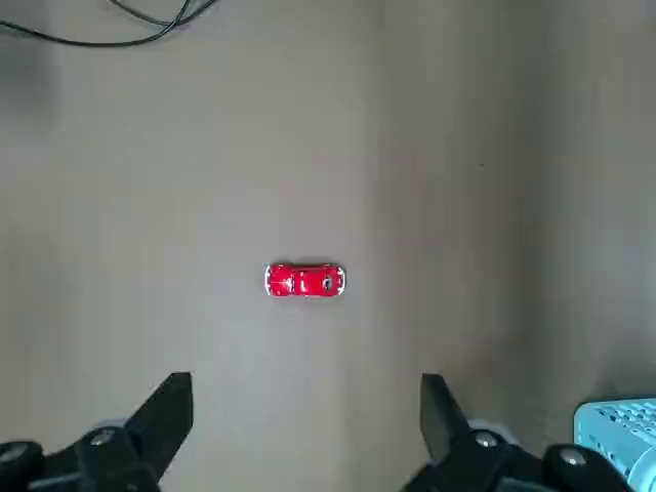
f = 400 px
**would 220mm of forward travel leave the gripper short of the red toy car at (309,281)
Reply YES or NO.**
YES.

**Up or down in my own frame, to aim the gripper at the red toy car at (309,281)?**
Down.

